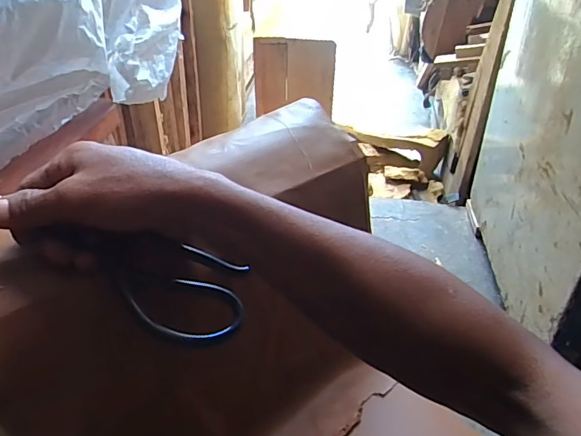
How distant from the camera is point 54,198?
0.982 feet

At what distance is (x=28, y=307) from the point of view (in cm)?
31.9

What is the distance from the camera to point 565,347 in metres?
0.695

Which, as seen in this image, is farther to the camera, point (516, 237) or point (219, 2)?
point (219, 2)

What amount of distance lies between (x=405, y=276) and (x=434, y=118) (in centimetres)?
173.1

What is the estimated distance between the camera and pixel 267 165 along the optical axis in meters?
0.438

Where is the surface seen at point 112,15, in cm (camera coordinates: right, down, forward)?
(-24.9, -28.6, 65.5)

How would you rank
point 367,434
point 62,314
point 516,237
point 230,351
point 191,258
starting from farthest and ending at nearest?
point 516,237 → point 367,434 → point 230,351 → point 191,258 → point 62,314

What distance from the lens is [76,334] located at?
0.337 meters

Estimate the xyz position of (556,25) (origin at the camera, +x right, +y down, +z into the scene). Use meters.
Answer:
(0.462, -0.334, 0.757)

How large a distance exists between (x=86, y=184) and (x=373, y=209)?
102.3cm

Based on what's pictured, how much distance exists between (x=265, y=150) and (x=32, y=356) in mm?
246

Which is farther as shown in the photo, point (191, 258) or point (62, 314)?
point (191, 258)

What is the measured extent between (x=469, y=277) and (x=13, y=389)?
3.159ft

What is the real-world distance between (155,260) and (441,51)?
1582 mm

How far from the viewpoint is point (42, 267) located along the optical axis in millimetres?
320

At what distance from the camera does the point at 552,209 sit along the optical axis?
2.355ft

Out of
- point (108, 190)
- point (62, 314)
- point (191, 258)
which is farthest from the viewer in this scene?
point (191, 258)

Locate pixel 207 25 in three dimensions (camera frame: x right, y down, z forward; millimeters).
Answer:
(-263, -620, 1478)

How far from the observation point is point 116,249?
345mm

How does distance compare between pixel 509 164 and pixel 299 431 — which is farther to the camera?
pixel 509 164

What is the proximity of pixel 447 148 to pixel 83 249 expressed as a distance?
54.36 inches

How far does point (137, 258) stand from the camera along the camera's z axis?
0.354 m
